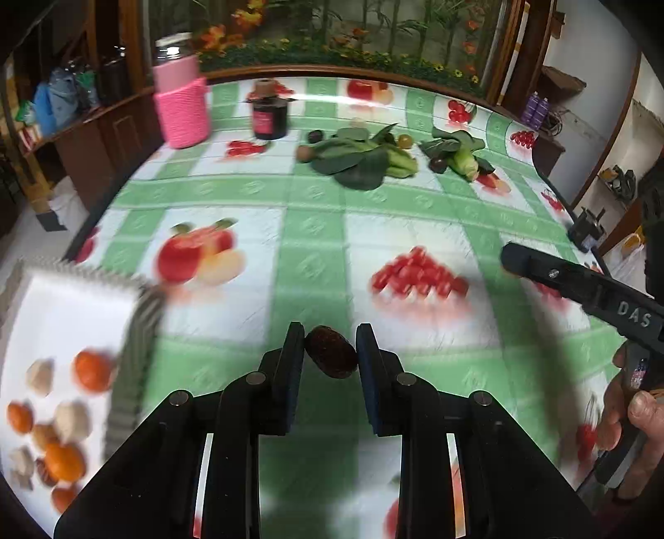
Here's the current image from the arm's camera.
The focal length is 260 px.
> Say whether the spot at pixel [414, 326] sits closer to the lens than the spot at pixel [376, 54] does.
Yes.
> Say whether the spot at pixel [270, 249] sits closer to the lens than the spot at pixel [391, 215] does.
Yes.
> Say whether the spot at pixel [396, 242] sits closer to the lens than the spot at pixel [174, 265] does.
No.
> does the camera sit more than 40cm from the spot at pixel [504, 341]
No.
